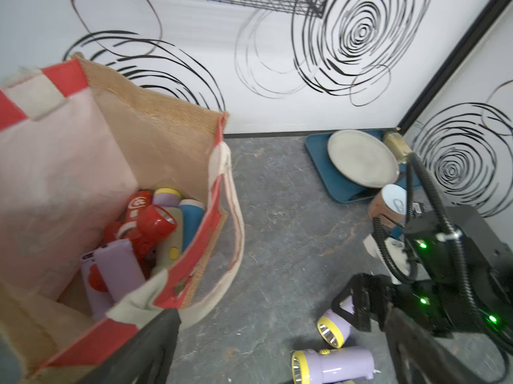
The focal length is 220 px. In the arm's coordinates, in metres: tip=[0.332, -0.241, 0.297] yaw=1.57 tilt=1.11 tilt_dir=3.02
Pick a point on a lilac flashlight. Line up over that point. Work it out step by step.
Lilac flashlight: at (342, 364)
Spot straight below the gripper: (238, 347)
Error right in the image ~ 0.149 m
Error up in the image ~ -0.021 m
Image right, in the arm's axes = (cos(yaw), sin(yaw)) = (cos(1.57), sin(1.57)) = (0.001, 1.000)
Image up, in the arm's axes = (-sin(yaw), cos(yaw)) = (-1.000, 0.001)
Move = error right * image right + error up * image up = 0.149 * (0.001, 1.000) + (-0.021) * (-1.000, 0.001) = (0.021, 0.149) m
New position = tip + move = (0.332, -0.241) + (0.021, 0.149) = (0.353, -0.092) m
Length of the move = sqrt(0.021**2 + 0.149**2) = 0.150 m
Already lined up (within 0.02 m)? 0.150 >= 0.02, so no
